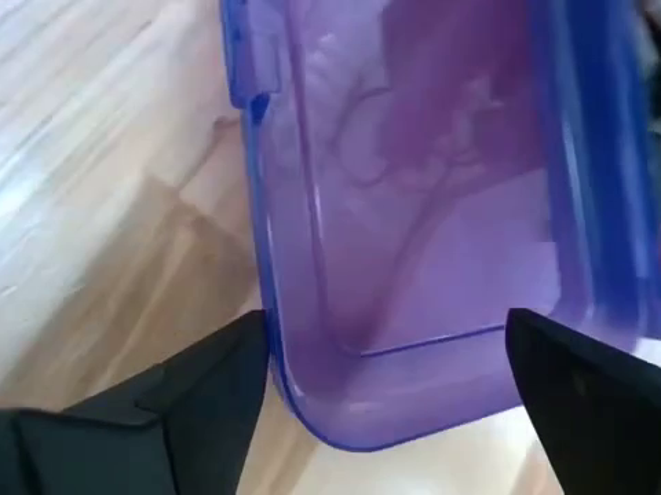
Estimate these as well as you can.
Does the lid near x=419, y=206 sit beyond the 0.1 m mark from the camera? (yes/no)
Yes
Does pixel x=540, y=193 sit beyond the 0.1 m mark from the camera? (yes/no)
Yes
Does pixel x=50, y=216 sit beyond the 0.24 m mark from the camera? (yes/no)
No
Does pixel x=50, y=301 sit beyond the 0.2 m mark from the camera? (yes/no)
No
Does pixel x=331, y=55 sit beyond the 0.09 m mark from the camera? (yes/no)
Yes
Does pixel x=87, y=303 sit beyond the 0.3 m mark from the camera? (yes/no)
No
